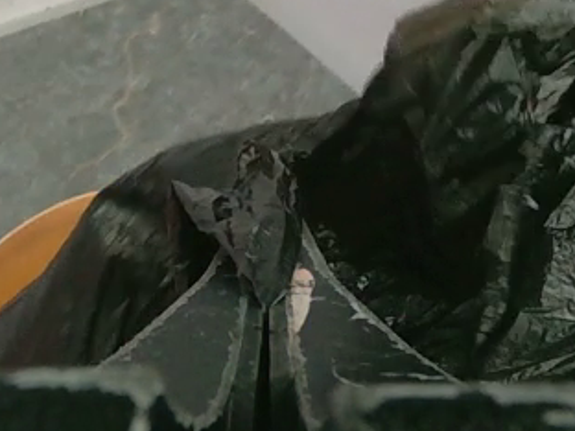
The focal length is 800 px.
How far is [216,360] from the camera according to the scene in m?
0.08

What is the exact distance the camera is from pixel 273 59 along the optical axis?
89.8 centimetres

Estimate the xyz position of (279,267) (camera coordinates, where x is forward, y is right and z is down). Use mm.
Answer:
(113, -1, 7)

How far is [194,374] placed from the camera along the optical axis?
80 mm

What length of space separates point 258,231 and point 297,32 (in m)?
0.86

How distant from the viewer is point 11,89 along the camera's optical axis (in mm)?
748

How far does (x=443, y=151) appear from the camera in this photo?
0.13m

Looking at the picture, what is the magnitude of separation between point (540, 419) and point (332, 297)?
0.07 m

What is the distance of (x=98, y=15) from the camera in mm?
847

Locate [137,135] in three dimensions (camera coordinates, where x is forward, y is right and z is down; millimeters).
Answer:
(765, -145, -79)

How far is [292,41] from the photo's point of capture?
36.55 inches

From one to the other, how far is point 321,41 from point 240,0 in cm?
11.1

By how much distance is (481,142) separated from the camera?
0.442ft

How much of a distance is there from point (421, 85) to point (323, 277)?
0.04 meters

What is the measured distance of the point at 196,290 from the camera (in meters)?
0.11

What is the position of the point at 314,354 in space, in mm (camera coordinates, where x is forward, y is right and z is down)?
(85, 3, 14)
